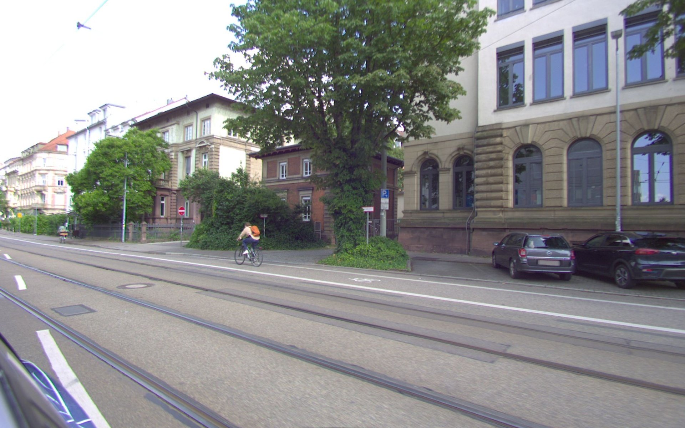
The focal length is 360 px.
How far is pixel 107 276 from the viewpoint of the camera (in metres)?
9.95

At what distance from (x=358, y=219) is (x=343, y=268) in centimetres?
217

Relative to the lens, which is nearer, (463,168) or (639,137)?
(639,137)

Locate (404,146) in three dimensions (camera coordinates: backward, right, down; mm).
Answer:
(-21552, 4045, -3894)

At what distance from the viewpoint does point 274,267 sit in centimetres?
1397

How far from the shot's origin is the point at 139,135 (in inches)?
1325

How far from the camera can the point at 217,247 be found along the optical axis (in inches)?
866

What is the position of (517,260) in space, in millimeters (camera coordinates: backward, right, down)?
(-11207, 5687, 1457)

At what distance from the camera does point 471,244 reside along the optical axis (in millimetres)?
18661

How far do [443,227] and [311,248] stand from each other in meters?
8.33

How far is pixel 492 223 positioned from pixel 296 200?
14.5 meters

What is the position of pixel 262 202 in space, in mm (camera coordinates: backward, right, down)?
(-21866, -4594, -628)

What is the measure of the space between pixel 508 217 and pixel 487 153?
3240 millimetres

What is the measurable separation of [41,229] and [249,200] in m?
42.0

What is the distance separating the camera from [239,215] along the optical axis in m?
22.4

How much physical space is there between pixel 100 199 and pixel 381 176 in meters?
25.7

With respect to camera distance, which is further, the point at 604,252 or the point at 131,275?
the point at 604,252

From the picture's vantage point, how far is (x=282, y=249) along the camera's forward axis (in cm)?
2195

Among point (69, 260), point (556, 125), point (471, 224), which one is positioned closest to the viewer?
point (69, 260)

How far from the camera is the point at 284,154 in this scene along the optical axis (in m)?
28.2

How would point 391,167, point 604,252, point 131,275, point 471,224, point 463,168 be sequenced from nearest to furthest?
point 131,275 < point 604,252 < point 471,224 < point 463,168 < point 391,167

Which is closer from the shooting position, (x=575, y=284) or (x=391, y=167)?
(x=575, y=284)

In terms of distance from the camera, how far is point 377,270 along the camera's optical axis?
1363 cm
